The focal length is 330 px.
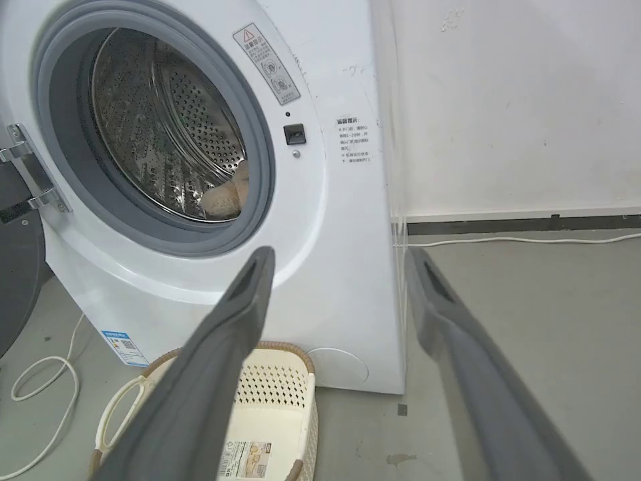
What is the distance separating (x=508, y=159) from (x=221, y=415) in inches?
35.62

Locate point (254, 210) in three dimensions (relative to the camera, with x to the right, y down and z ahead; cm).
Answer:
(-8.6, -4.0, 42.7)

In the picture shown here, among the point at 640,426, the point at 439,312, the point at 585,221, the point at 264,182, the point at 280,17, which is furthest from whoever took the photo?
the point at 585,221

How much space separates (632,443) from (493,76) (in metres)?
0.72

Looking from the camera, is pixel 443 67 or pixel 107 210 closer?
pixel 107 210

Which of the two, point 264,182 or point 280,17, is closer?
point 280,17

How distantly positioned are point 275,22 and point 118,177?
40.1 centimetres

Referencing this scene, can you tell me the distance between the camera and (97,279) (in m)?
0.57

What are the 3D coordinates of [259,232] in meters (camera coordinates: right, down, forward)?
(-0.084, -0.012, 0.452)

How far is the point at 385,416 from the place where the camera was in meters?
0.56

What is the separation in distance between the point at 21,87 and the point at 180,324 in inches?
16.11

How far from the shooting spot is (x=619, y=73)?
64.4 cm

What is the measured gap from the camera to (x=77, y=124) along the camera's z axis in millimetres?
477

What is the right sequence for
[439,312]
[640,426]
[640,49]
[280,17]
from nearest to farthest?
1. [439,312]
2. [280,17]
3. [640,426]
4. [640,49]

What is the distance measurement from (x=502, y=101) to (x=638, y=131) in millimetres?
317

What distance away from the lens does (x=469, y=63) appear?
70.0 cm

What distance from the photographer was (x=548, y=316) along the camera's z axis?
25.80 inches

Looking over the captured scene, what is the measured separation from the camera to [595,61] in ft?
2.11

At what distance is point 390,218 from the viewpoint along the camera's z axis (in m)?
0.37

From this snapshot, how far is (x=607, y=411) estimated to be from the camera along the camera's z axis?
48.8 centimetres

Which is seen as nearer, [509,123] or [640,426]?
[640,426]

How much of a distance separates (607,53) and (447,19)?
1.113 feet

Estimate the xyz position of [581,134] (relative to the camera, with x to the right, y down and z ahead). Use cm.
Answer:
(60.6, -24.6, 72.3)
